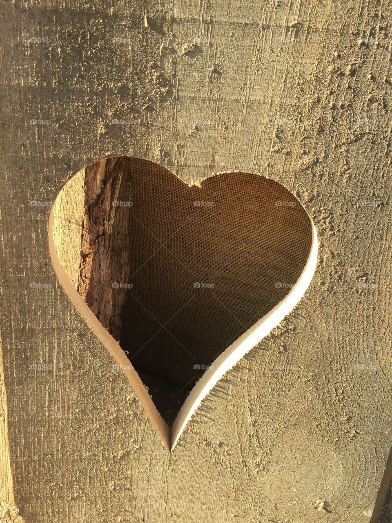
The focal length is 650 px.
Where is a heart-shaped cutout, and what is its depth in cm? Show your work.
Pixel: (179, 272)
Opposite edges: (51, 222), (285, 314)
Apparent span = √((285 - 51)² + (314 - 222)²) = 251 px
True span ≈ 11.7 cm
Depth = focal length × true span / apparent span = 650 × 11.7 / 251 = 30.3 cm
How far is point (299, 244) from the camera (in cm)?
29.3
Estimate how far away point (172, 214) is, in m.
0.303
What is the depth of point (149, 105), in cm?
22.3
